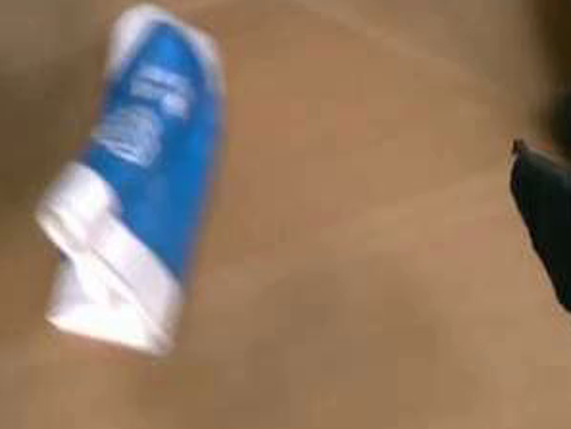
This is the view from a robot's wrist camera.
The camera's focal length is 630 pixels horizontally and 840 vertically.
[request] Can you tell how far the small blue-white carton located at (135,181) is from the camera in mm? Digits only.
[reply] 280
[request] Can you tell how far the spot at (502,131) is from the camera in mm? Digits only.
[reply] 369
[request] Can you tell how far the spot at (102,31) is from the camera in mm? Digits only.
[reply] 386
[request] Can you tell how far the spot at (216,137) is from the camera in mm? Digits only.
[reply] 329
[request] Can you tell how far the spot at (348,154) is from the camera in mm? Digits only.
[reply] 359
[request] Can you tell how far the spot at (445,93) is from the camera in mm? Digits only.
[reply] 378
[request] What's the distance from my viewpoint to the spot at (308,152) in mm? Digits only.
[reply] 358
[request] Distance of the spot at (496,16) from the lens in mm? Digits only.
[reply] 403
